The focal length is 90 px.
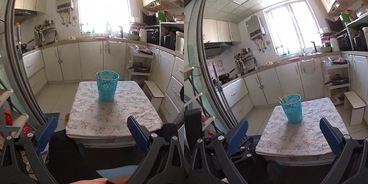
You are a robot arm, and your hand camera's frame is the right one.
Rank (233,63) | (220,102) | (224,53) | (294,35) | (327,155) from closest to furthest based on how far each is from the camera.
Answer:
(327,155) < (220,102) < (294,35) < (224,53) < (233,63)

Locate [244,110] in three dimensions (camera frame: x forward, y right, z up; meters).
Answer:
(1.622, -0.615, -0.351)

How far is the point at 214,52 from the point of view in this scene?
138.4 centimetres

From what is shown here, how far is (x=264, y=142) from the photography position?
446 millimetres

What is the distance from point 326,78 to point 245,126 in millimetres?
1239

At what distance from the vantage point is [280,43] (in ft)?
5.740

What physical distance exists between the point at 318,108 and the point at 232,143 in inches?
24.83

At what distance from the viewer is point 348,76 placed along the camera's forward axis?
36.01 inches

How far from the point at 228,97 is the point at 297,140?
4.072 ft

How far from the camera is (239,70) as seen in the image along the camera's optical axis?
2.085 meters

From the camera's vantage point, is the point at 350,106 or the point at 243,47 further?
the point at 243,47

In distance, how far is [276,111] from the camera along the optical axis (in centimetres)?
73.5

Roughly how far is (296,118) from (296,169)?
20.23 inches

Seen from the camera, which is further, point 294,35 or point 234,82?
point 294,35

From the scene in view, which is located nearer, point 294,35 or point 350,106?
point 350,106

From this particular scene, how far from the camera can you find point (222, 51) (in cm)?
157.3

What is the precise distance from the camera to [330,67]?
91.0cm

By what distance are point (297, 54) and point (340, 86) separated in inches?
45.23

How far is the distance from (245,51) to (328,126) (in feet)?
7.356

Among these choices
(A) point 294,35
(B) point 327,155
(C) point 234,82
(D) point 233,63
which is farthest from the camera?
(D) point 233,63

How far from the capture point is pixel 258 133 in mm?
1147

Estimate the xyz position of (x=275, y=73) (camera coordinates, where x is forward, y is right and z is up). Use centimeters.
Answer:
(145.2, -1.9, 31.3)

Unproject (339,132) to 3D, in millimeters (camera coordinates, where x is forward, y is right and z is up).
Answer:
(66, 65, -42)
